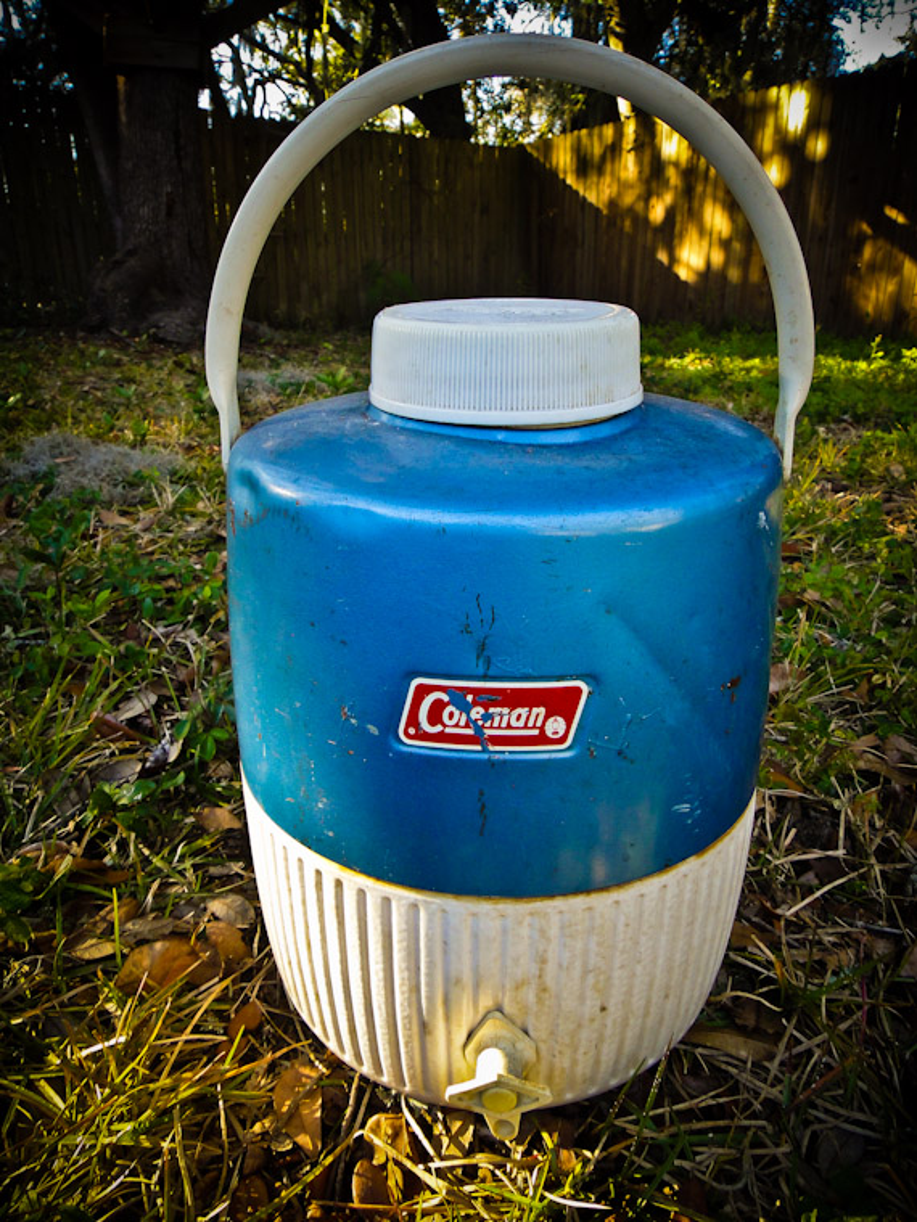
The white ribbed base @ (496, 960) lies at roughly 0.49 m from the camera.
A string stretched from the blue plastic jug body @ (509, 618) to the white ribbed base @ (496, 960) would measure 0.15 m.
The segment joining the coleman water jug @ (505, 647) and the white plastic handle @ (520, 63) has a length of 0.25 m.
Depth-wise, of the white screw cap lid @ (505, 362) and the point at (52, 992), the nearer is the white screw cap lid @ (505, 362).
